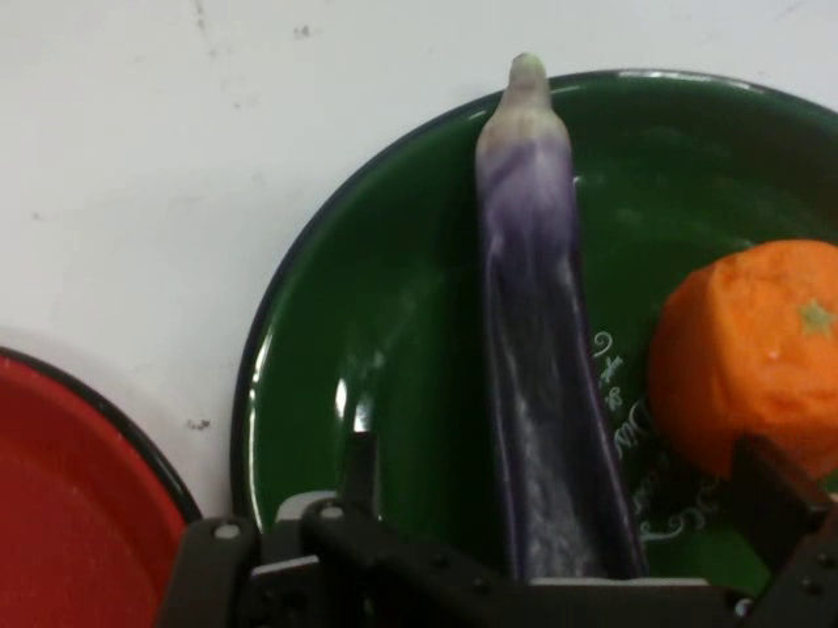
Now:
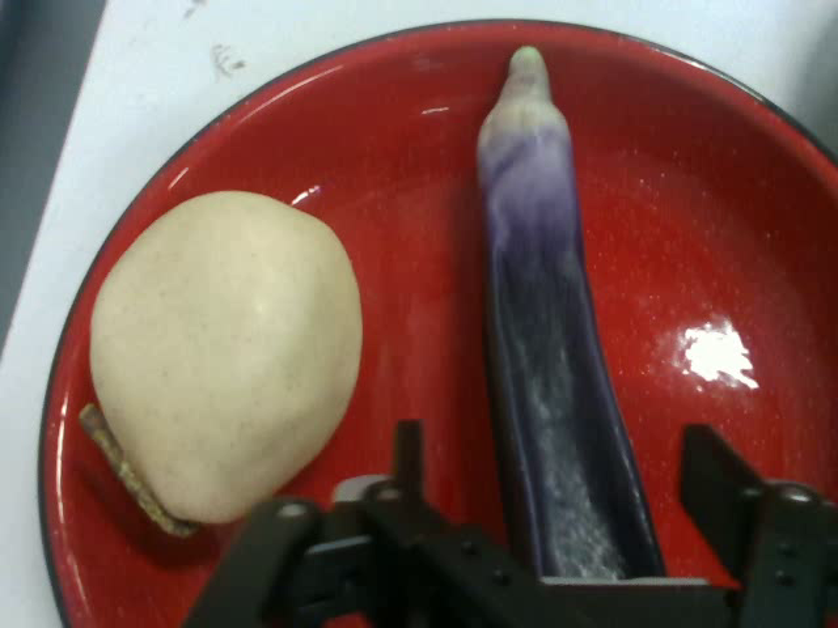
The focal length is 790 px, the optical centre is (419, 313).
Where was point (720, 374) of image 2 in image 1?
out of view
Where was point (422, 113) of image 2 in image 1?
out of view
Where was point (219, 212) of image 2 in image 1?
out of view
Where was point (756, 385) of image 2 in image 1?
out of view
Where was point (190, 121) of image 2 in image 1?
out of view
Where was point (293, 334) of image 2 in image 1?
out of view
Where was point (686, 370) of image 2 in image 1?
out of view
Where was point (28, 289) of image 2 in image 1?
out of view
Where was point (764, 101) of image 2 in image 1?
[135, 441]
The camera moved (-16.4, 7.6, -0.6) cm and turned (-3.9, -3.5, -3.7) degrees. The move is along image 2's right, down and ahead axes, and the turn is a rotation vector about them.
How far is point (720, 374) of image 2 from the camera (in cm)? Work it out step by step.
Same point in image 1: out of view, so can't triangulate
Depth ≈ 23.6 cm
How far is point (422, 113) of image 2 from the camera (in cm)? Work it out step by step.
Same point in image 1: out of view, so can't triangulate
Depth ≈ 26.6 cm
